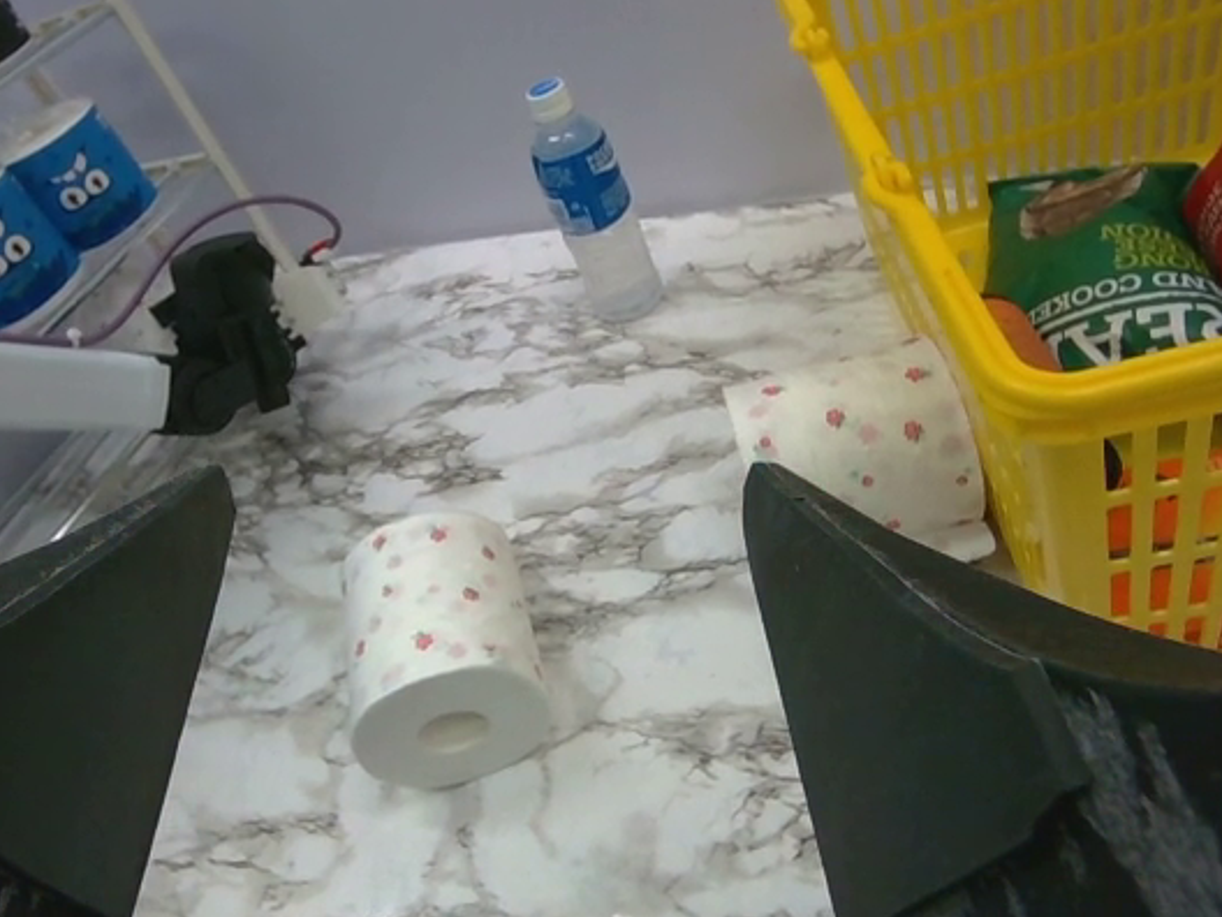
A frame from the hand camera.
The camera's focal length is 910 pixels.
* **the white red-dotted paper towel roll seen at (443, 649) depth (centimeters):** 46.6
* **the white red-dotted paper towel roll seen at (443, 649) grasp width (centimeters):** 10.0
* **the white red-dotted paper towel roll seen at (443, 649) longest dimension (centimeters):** 15.0
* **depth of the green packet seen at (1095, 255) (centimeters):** 52.3
